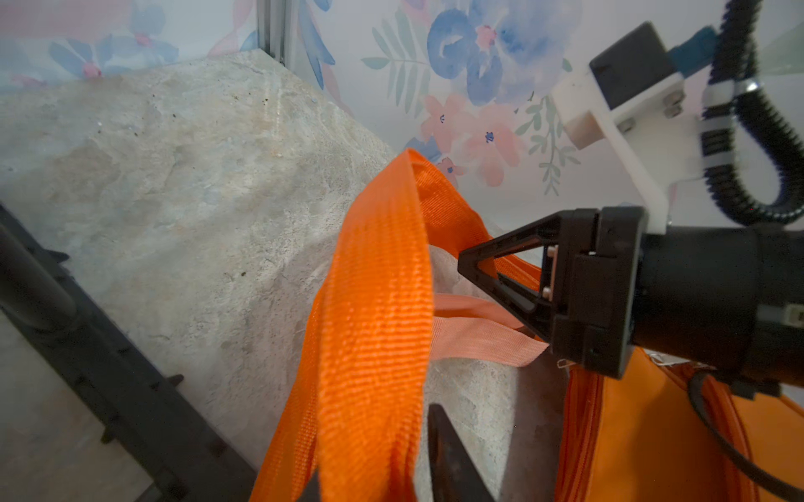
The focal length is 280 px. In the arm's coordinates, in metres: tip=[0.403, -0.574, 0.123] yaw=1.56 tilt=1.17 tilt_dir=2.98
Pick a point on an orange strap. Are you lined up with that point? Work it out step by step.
Orange strap: at (350, 424)
Going straight down, the gripper lands at: (338, 451)
Offset right in the picture ≈ -0.022 m (as if seen from straight overhead; perspective puts the point's pixel right of the landing spot)
Offset up in the picture ≈ -0.008 m (as if seen from straight overhead; perspective puts the point's pixel above the landing spot)
Picture right, in the arm's axes = (cos(yaw), sin(yaw)) = (cos(1.56), sin(1.56)) = (0.011, 1.000)
Picture up, in the arm's axes = (-sin(yaw), cos(yaw)) = (-1.000, 0.011)
Move = offset right × picture right + offset up × picture up = -0.022 × (0.011, 1.000) + (-0.008) × (-1.000, 0.011) = (0.008, -0.022) m
Target = tip + move = (0.403, -0.574) + (0.008, -0.022) = (0.411, -0.596) m
Length of the move = √(0.008² + (-0.022)²) = 0.023 m
Lined up (within 0.02 m)? 0.023 ≥ 0.02, so no
